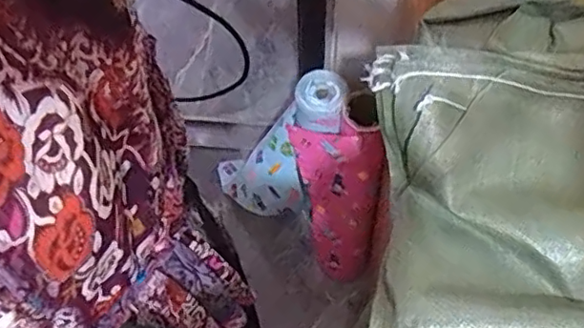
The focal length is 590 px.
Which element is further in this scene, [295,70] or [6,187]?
[295,70]

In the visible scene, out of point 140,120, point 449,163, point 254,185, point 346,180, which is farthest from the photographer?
point 254,185

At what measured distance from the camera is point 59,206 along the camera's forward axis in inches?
10.44

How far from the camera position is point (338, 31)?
46.37 inches

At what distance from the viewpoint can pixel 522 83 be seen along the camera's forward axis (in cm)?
64.8

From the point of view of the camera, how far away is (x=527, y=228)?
614 millimetres

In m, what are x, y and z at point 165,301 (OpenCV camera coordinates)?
(-0.110, 0.120, 0.513)

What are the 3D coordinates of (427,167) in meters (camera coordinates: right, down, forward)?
(0.151, 0.004, 0.657)

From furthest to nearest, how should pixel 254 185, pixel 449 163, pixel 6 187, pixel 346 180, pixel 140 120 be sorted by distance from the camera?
pixel 254 185 > pixel 346 180 > pixel 449 163 > pixel 140 120 > pixel 6 187

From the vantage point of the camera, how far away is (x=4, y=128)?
240 mm

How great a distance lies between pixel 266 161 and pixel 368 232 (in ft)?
0.920

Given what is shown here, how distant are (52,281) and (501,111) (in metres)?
0.529

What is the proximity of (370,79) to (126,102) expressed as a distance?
16.84 inches

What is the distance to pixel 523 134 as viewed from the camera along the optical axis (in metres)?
0.662

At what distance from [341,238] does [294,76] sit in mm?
605

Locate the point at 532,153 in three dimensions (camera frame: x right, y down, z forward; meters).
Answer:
(0.270, -0.012, 0.662)

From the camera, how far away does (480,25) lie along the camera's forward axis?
2.200ft

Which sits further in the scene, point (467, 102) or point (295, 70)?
point (295, 70)

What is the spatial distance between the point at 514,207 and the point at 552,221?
0.040 m

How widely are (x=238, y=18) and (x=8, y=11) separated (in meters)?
1.666

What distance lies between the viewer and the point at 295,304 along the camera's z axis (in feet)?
4.740

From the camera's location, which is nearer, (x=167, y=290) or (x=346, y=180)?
(x=167, y=290)

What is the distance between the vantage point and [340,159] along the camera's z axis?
3.914 ft
